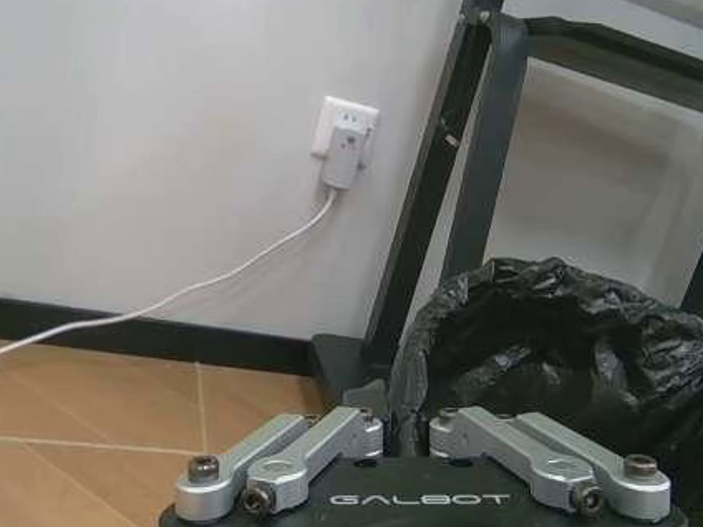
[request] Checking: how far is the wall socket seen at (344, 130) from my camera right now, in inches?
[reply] 36 inches.
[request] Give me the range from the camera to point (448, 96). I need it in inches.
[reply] About 33 inches.
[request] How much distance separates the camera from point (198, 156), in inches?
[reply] Maybe 36 inches.
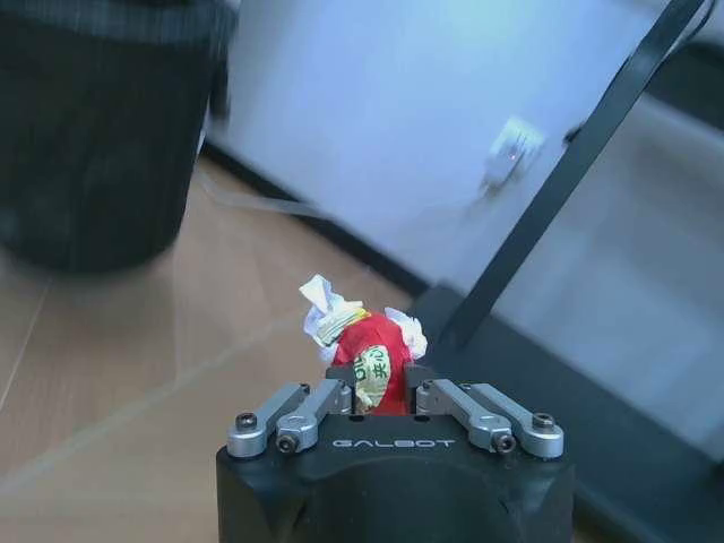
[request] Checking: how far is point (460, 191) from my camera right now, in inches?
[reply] 37 inches.
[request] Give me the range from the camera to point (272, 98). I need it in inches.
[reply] About 41 inches.
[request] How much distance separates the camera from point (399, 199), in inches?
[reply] Maybe 39 inches.
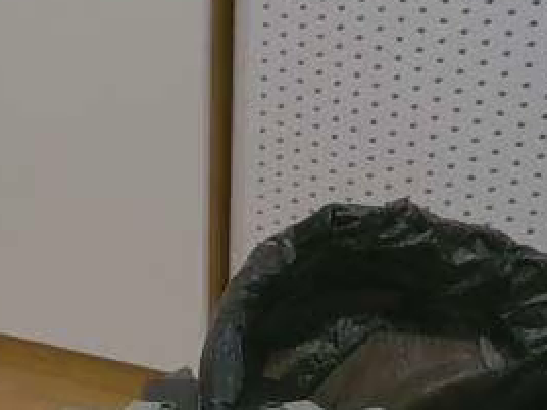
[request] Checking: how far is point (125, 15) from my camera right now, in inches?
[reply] 30 inches.
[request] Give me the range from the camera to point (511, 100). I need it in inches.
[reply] About 27 inches.
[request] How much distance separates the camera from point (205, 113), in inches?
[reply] Maybe 30 inches.
